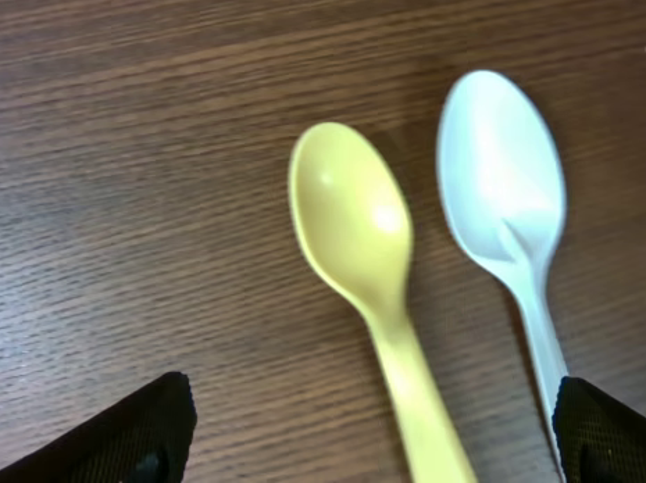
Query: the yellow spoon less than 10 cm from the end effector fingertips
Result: yes
